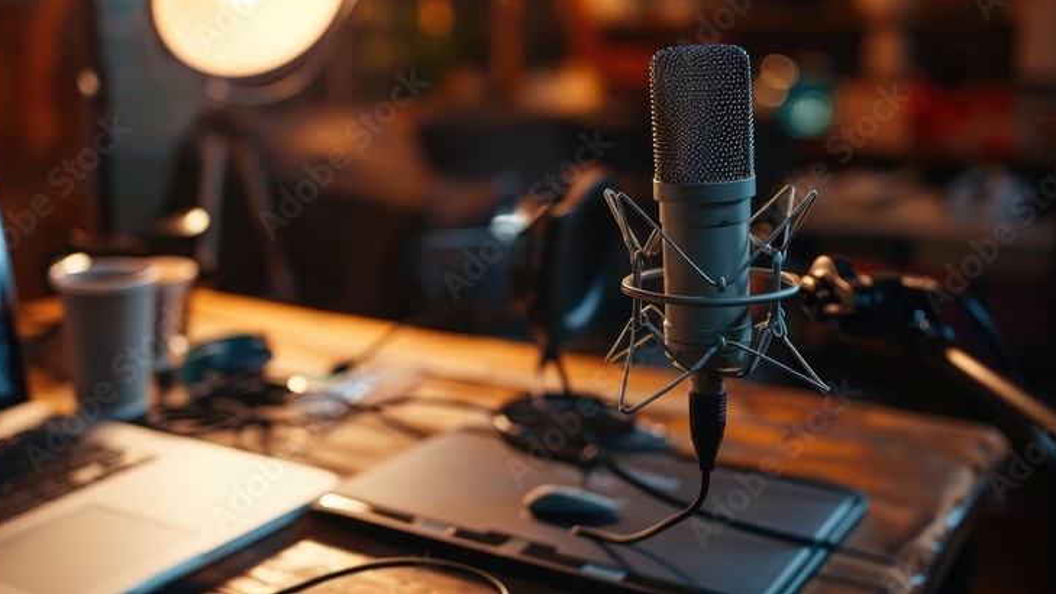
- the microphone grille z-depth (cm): 87.2
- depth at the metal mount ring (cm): 85.2
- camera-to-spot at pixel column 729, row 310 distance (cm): 88.0
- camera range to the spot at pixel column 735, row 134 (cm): 87.5
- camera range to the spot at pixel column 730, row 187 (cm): 87.4
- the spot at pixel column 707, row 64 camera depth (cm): 87.0
